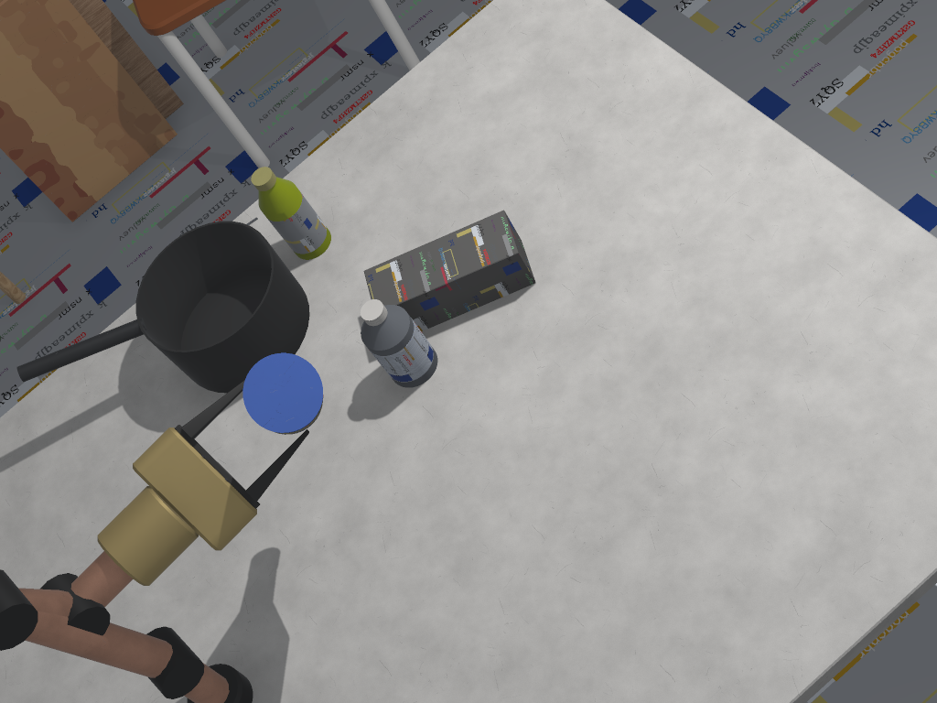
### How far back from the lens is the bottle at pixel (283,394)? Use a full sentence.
The distance from the camera to the bottle at pixel (283,394) comes out to 149 centimetres.

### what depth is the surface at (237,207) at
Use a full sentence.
Looking through the camera, the surface at (237,207) is about 327 centimetres away.

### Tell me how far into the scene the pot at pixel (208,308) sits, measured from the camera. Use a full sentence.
In camera coordinates, the pot at pixel (208,308) has a depth of 216 centimetres.

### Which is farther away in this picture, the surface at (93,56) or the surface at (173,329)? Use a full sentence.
Of the surface at (93,56) and the surface at (173,329), the one sitting further away is the surface at (93,56).

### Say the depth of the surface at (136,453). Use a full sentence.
Seen from the camera, the surface at (136,453) lies at a depth of 208 centimetres.

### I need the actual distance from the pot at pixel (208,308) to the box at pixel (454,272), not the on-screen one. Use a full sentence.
The pot at pixel (208,308) and the box at pixel (454,272) are 40 centimetres apart.

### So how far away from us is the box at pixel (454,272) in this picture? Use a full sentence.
The depth of the box at pixel (454,272) is 195 centimetres.

